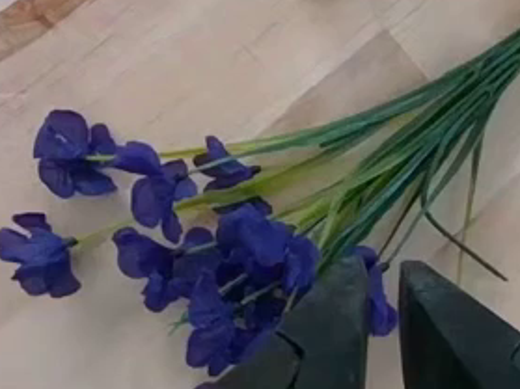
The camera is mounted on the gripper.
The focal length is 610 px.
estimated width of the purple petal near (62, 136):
1.6 cm.
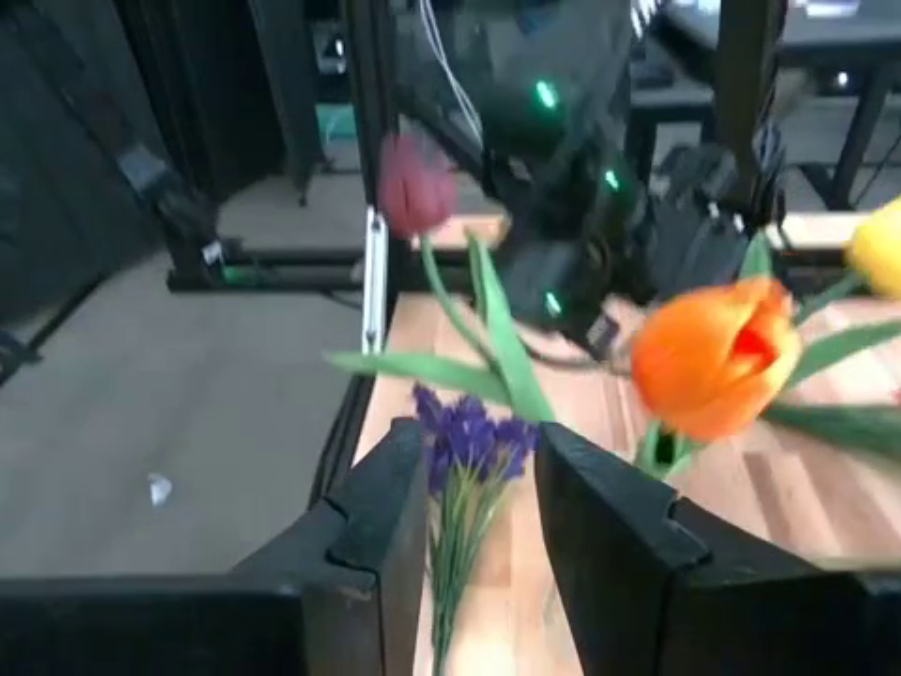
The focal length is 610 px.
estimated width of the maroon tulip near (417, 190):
3.3 cm.
